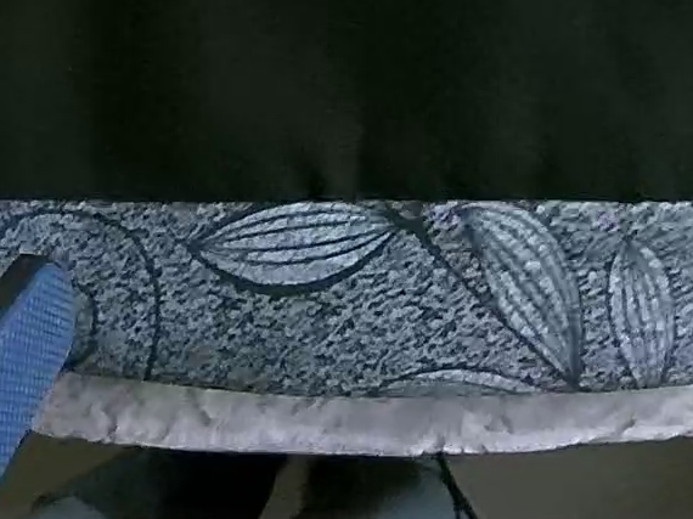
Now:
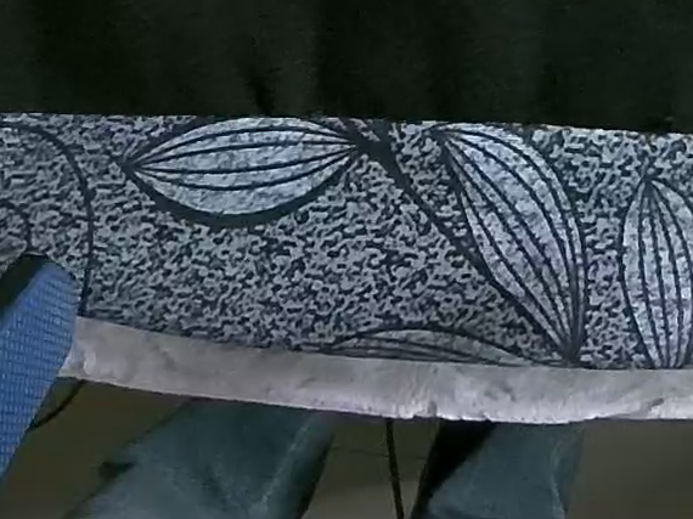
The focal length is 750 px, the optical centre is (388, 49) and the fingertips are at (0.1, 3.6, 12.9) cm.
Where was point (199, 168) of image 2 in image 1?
[259, 247]
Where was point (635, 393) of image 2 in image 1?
[613, 415]
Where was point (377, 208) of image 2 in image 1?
[414, 273]
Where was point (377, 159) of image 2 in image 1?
[413, 234]
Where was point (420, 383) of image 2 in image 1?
[431, 421]
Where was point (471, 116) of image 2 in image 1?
[486, 195]
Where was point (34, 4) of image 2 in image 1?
[103, 103]
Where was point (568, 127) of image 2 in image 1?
[563, 201]
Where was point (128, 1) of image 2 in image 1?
[194, 104]
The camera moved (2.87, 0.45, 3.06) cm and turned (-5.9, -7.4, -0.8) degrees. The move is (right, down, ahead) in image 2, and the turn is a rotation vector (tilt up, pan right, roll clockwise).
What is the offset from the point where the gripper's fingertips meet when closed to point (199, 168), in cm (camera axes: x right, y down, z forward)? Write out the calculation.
Match in image 1: (259, 247)
Lens distortion: small
Without the rotation = (259, 247) rotated by (5.9, 7.4, 0.8) degrees = (357, 163)
Shift in x = 357 − 199 = 158 px
Pixels from centre = 357 − 388 = -31 px
Depth = (focal length × move right − pixels from centre × move ahead) ÷ shift = (750 × 2.87 − (-31) × 3.06) ÷ 158 = (2152.5 − (-94.86)) ÷ 158 = 2247.36 ÷ 158 = 14.2 cm
Right of the camera = (x − centre x) × depth ÷ focal length = (199 − 388) × 14.2 ÷ 750 = -3.6 cm
Down from the camera = (y − centre y) × depth ÷ focal length = (168 − 49) × 14.2 ÷ 750 = 2.3 cm
From the fingertips = (right, down, depth) − fingertips = (-3.6, 2.3, 14.2) − (0.1, 3.6, 12.9) = (-3.7, -1.3, 1.3) cm
Between the fingers? no
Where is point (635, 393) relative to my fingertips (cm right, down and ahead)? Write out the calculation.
Match in image 1: (613, 415)
Lens distortion: noticeable, but triangulation still works here
Without the rotation = (613, 415) rotated by (5.9, 7.4, 0.8) degrees = (706, 342)
Shift in x = 706 − 635 = 71 px
Pixels from centre = 706 − 388 = 318 px
Depth = (focal length × move right − pixels from centre × move ahead) ÷ shift = (750 × 2.87 − 318 × 3.06) ÷ 71 = (2152.5 − 973.08) ÷ 71 = 1179.42 ÷ 71 = 16.6 cm
Right of the camera ≈ 6.2 cm
Down from the camera ≈ 8.6 cm
From the fingertips = (right, down, depth) − fingertips = (6.2, 8.6, 16.6) − (0.1, 3.6, 12.9) = (6.1, 5.0, 3.7) cm
Between the fingers? no
